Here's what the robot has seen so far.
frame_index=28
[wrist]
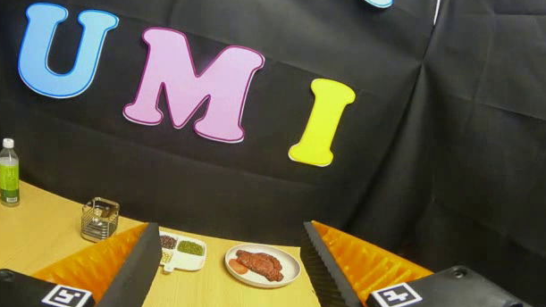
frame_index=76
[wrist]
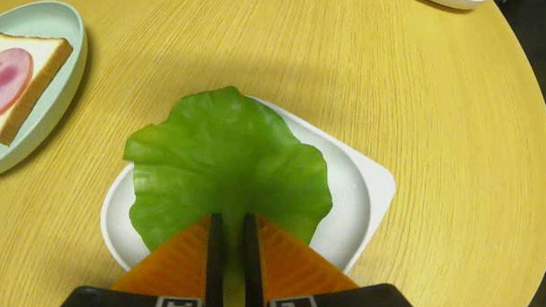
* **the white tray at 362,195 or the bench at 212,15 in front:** The white tray.
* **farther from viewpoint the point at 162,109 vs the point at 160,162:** The point at 162,109.
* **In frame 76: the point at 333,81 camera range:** 21.7 cm.
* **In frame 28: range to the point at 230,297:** 56.1 cm.
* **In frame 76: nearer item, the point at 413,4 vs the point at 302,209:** The point at 302,209.
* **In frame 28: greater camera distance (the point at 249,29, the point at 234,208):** The point at 234,208.
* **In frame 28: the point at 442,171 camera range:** 82.5 cm.
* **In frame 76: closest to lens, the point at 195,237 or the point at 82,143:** The point at 195,237.
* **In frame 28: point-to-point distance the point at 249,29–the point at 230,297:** 77.2 cm.
